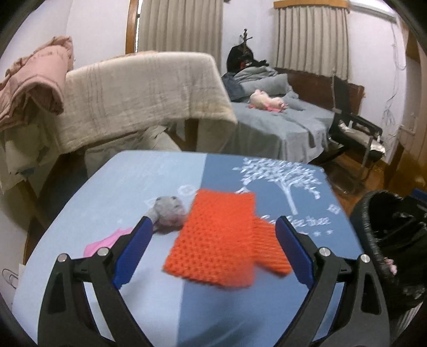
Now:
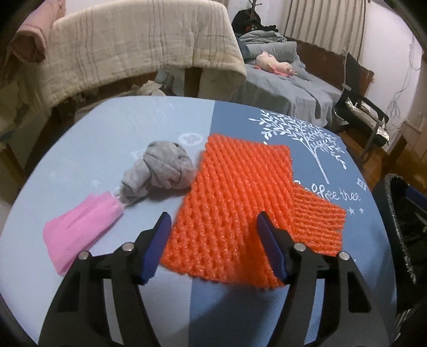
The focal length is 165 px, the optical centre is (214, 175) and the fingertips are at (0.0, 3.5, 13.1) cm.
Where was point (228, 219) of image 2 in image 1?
[206, 243]
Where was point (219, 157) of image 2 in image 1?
[202, 205]
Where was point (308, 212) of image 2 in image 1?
[267, 238]
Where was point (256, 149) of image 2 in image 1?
[228, 198]
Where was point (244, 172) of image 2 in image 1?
[218, 214]
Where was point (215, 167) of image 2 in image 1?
[199, 211]
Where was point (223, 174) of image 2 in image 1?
[204, 216]
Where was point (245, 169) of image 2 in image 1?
[219, 212]
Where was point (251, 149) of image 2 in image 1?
[225, 198]
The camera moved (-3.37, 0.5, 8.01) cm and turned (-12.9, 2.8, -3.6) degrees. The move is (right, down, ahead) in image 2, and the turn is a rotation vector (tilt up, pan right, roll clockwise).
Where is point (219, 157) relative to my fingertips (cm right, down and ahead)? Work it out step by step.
Match in image 1: (202, 205)
Lens distortion: small
With the camera's turn undone = (202, 205) rotated by (12.9, -2.8, 3.6) degrees = (193, 167)
Shift in x = 193 - 219 = -26 px
Pixels from centre = 193 - 214 = -21 px
Depth = (focal length * move right - pixels from centre * move ahead) / shift = (165 * (-3.37) - (-21) * 8.01) / (-26) = (-556.05 - (-168.21)) / (-26) = -387.84 / (-26) = 14.9 cm
Right of the camera = (x - centre x) * depth / focal length = (219 - 214) * 14.9 / 165 = 0.5 cm
Down from the camera = (y - centre y) * depth / focal length = (157 - 175) * 14.9 / 165 = -1.6 cm
From the fingertips = (right, down, depth) - fingertips = (0.5, -1.6, 14.9) - (0.0, 3.5, 13.1) = (0.5, -5.1, 1.8) cm
If I closed now, would that point be between the fingertips? no
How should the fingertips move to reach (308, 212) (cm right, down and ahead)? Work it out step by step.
Match in image 1: (267, 238)
Lens distortion: too large to triangulate
Estimated depth: about 13.7 cm
Right of the camera: about 9.1 cm
Down from the camera: about 3.6 cm
From the fingertips = (right, down, depth) - fingertips = (9.1, 3.6, 13.7) - (0.0, 3.5, 13.1) = (9.1, 0.1, 0.6) cm
If I closed now, would that point be between the fingertips? no
